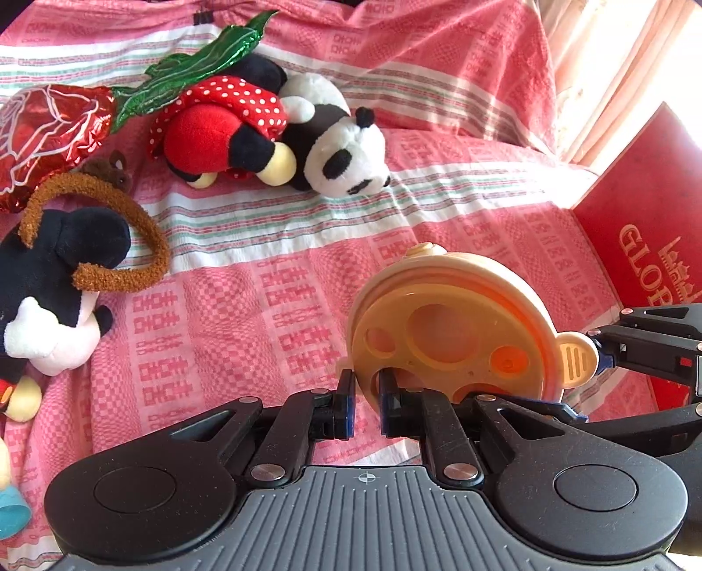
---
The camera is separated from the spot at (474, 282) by eleven centimetres.
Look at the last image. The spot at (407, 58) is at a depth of thirty-six centimetres.
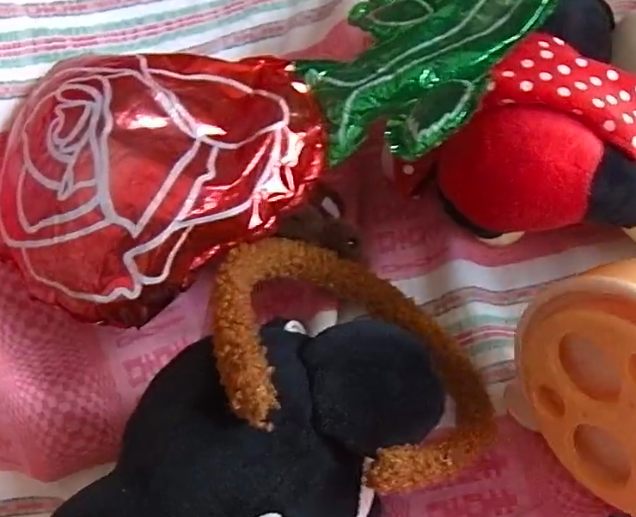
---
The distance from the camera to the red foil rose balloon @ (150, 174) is twenty-two centimetres.
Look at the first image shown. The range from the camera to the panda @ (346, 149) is twenty-four centimetres.
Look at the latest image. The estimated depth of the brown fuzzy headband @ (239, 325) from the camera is twenty centimetres.
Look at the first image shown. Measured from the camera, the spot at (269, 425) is nine centimetres away.
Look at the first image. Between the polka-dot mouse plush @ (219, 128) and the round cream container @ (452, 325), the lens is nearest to the round cream container.
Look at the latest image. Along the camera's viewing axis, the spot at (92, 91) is twenty-four centimetres out.
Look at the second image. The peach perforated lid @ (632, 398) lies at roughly eighteen centimetres from the camera.
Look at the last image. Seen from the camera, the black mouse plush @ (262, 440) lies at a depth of nineteen centimetres.
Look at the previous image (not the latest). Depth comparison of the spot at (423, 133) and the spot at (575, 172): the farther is the spot at (575, 172).
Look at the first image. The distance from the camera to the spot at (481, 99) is forty centimetres.
